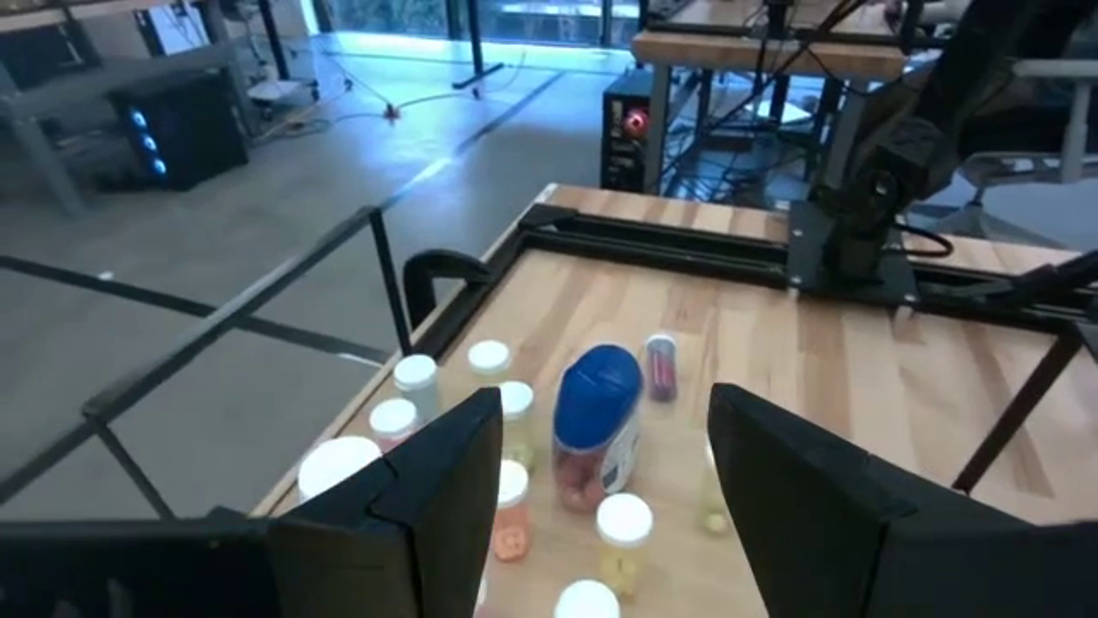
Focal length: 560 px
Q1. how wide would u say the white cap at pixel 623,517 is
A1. 2.6 cm

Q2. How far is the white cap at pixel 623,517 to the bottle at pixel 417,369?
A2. 16.1 cm

